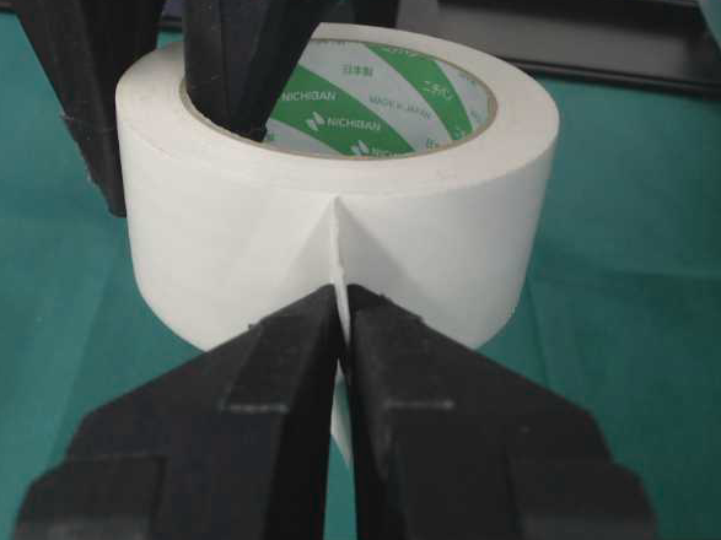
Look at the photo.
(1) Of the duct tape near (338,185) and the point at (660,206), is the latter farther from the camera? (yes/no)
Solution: yes
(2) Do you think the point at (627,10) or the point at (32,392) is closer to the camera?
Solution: the point at (32,392)
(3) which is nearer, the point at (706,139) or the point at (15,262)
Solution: the point at (15,262)
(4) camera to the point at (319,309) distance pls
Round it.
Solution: 0.14 m
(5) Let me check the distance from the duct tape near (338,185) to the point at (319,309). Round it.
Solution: 0.03 m
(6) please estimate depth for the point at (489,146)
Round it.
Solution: 0.18 m
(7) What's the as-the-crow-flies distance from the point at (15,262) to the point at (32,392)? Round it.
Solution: 0.09 m
